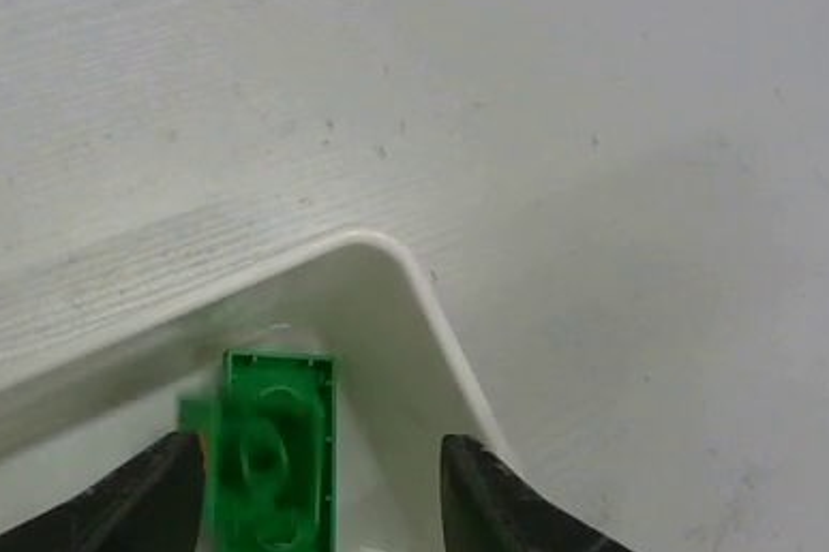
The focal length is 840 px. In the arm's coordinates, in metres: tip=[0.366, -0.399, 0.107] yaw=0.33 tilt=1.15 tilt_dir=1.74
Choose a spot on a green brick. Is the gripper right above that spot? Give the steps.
Green brick: at (273, 467)
Spot straight below the gripper: (241, 488)
Offset right in the picture ≈ 0.008 m
Offset up in the picture ≈ 0.006 m
Picture right, in the arm's axes = (cos(yaw), sin(yaw)) = (cos(0.33), sin(0.33)) = (0.946, 0.324)
Picture up, in the arm's axes = (-sin(yaw), cos(yaw)) = (-0.324, 0.946)
Move = offset right × picture right + offset up × picture up = 0.008 × (0.946, 0.324) + 0.006 × (-0.324, 0.946) = (0.006, 0.008) m
New position = tip + move = (0.366, -0.399) + (0.006, 0.008) = (0.372, -0.391) m
Length of the move = √(0.006² + 0.008²) = 0.010 m
Lined up (within 0.02 m)? 0.010 < 0.02, so yes
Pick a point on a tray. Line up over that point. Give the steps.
Tray: at (412, 296)
Spot straight below the gripper: (241, 488)
Offset right in the picture ≈ 0.032 m
Offset up in the picture ≈ 0.043 m
Picture right, in the arm's axes = (cos(yaw), sin(yaw)) = (cos(0.33), sin(0.33)) = (0.946, 0.324)
Picture up, in the arm's axes = (-sin(yaw), cos(yaw)) = (-0.324, 0.946)
Move = offset right × picture right + offset up × picture up = 0.032 × (0.946, 0.324) + 0.043 × (-0.324, 0.946) = (0.016, 0.051) m
New position = tip + move = (0.366, -0.399) + (0.016, 0.051) = (0.382, -0.348) m
Length of the move = √(0.016² + 0.051²) = 0.053 m
Lined up to begin with (within 0.02 m)? 0.053 ≥ 0.02, so no
